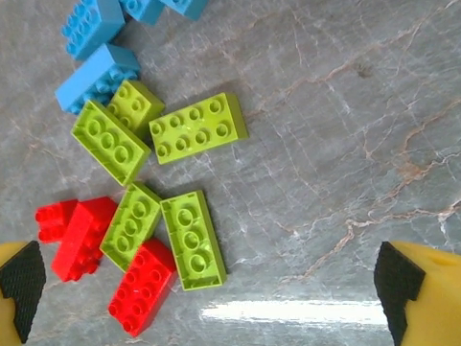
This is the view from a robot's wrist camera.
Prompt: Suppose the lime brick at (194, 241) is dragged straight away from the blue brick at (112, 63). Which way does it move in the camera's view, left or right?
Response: Right

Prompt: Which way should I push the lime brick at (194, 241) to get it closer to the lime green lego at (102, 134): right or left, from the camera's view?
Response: Left

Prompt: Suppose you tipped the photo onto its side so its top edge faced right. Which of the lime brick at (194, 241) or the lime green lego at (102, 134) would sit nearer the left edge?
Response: The lime brick

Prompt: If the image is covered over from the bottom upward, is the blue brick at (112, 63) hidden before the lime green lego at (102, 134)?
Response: No

